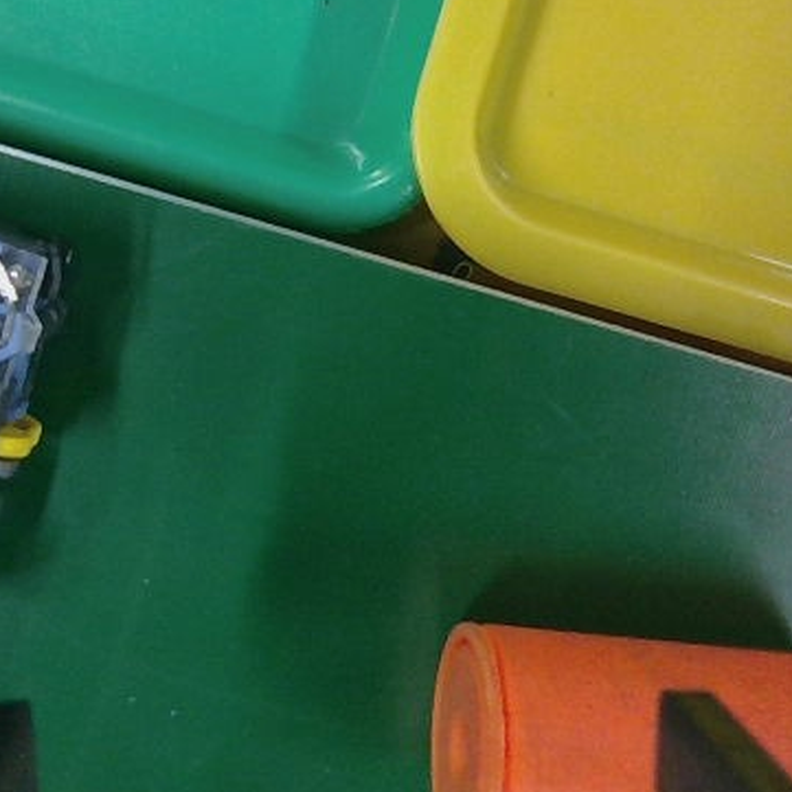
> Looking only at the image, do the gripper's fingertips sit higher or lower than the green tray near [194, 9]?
lower
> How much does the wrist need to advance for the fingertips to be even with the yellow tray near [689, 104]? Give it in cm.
about 11.6 centimeters
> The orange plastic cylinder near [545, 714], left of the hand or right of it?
right
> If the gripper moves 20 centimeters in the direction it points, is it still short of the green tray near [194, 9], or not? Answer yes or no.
no
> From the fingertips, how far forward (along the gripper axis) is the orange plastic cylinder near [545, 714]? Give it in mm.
about 12 millimeters
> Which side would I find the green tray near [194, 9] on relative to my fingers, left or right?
left
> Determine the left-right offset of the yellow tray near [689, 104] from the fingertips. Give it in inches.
3.8 inches right
